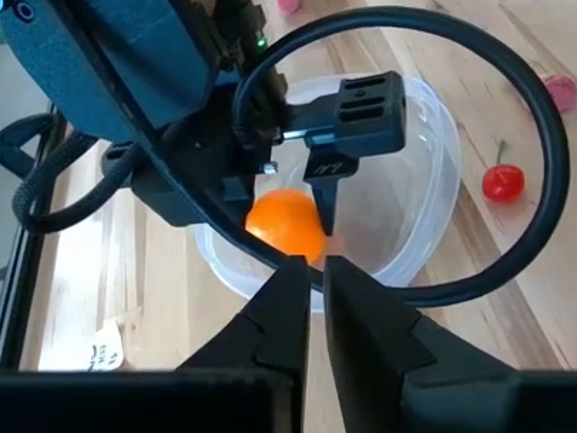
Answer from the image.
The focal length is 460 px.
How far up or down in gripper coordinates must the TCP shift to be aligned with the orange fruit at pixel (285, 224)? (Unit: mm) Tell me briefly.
It's 48 millimeters down.
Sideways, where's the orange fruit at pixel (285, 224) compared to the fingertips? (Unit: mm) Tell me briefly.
From here, 8 millimeters left.
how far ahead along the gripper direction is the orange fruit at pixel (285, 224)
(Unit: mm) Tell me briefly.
About 146 millimeters along the axis.
